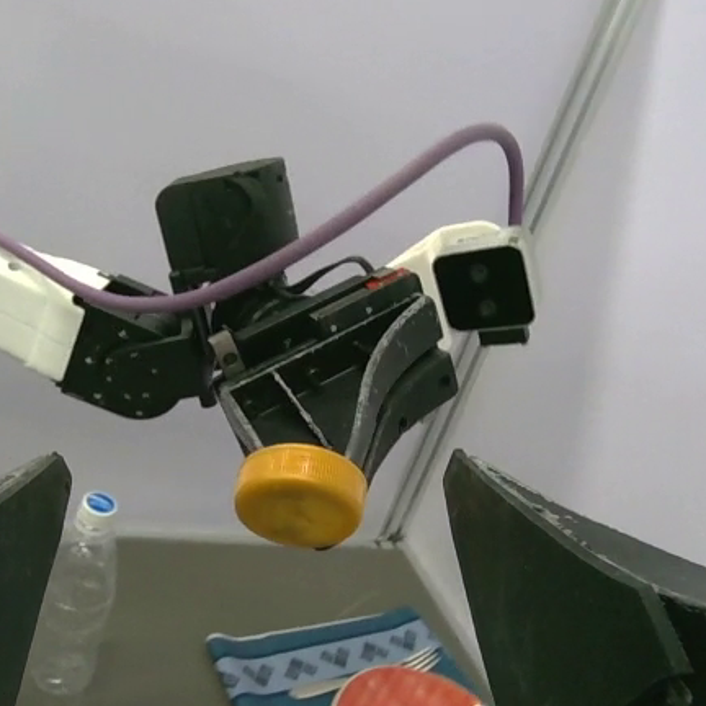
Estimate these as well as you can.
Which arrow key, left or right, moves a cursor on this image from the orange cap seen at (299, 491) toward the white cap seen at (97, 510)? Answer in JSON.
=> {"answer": "left"}
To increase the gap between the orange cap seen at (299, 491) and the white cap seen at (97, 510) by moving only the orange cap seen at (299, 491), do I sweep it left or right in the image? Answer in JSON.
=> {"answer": "right"}
